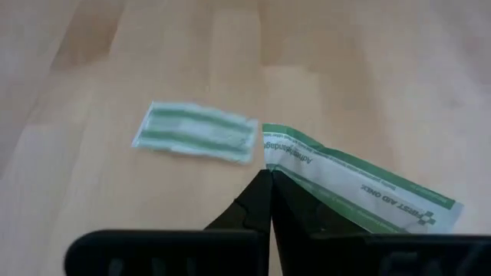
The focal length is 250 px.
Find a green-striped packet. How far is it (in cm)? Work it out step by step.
Position in the image: (188, 129)
Edges: (142, 122), (254, 138)
Span in the image = sqrt((254 - 142)^2 + (138 - 122)^2) = 113 px
True span: about 9.0 cm
Depth = focal length * true span / span in the image = 250 * 9.0 / 113 = 19.9 cm
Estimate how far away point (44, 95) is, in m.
0.207
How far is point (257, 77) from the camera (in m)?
0.217
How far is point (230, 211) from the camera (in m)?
0.069
